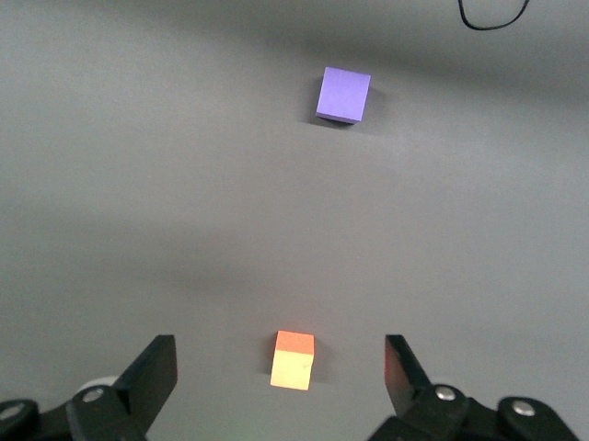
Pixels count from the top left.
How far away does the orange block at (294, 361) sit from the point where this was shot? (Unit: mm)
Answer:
552 millimeters.
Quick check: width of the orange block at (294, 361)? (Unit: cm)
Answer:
6.2 centimeters.
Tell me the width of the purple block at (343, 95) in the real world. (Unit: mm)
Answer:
63 millimeters.
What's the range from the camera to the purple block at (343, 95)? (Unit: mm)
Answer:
483 millimeters.
